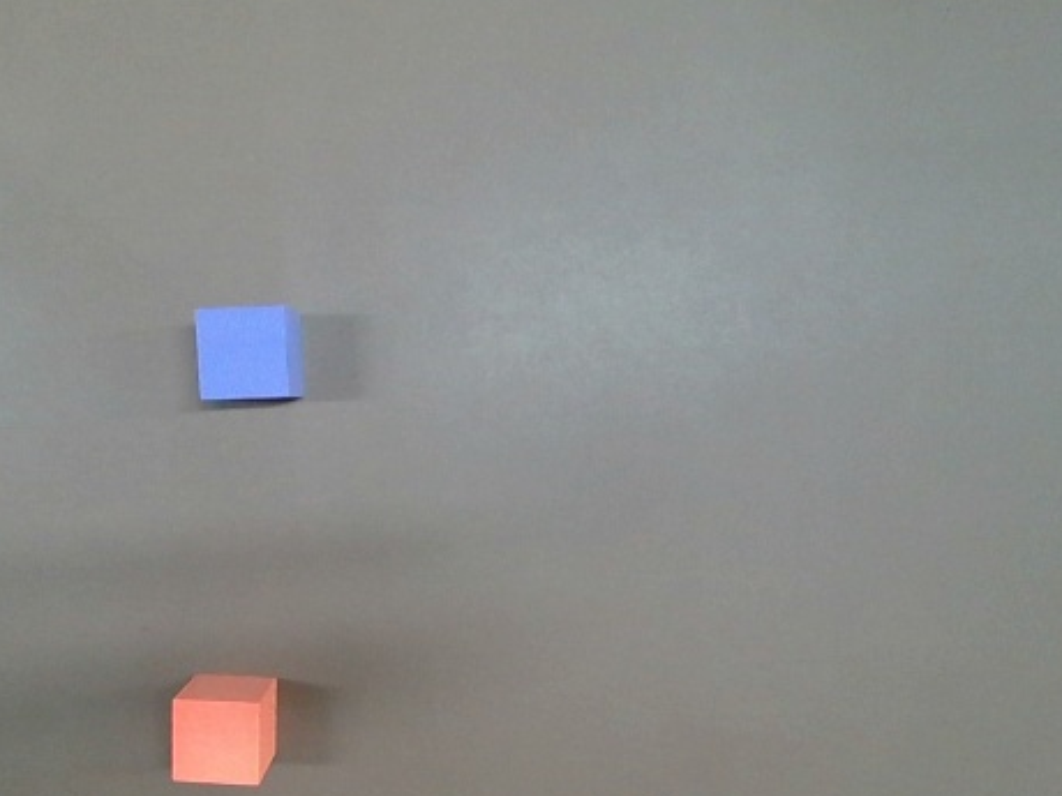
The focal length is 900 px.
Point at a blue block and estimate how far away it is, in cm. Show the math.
Location: (248, 347)
Opposite edges: (248, 309), (251, 401)
Size in the image = sqrt((251 - 248)**2 + (401 - 309)**2) = 92 px
Physical size ~ 6.0 cm
Depth = focal length * physical size / size in the image = 900 * 6.0 / 92 = 58.7 cm
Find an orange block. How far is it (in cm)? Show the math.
Location: (222, 721)
Opposite edges: (223, 674), (223, 783)
Size in the image = 783 - 674 = 109 px
Physical size ~ 7.8 cm
Depth = focal length * physical size / size in the image = 900 * 7.8 / 109 = 64.4 cm
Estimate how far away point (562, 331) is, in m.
0.633
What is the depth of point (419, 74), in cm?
61.3
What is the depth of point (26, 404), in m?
0.655
